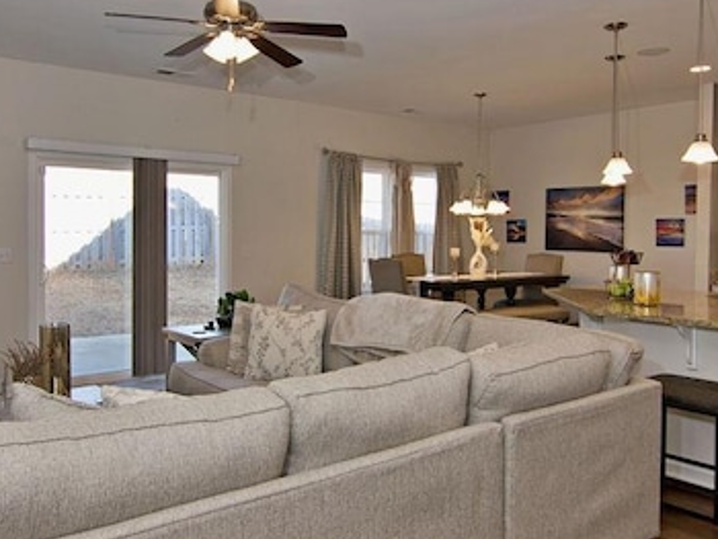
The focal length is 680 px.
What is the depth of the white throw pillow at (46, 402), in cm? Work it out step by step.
Endpoints: (7, 406), (97, 406)
Physical size ≈ 24.9 cm
Size in the image = 97 − 7 = 90 px
Depth = focal length × physical size / size in the image = 680 × 24.9 / 90 = 188.1 cm
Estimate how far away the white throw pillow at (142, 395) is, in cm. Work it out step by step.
Endpoints: (99, 396), (176, 396)
Physical size ≈ 23.2 cm
Size in the image = 176 − 99 = 77 px
Depth = focal length × physical size / size in the image = 680 × 23.2 / 77 = 204.9 cm
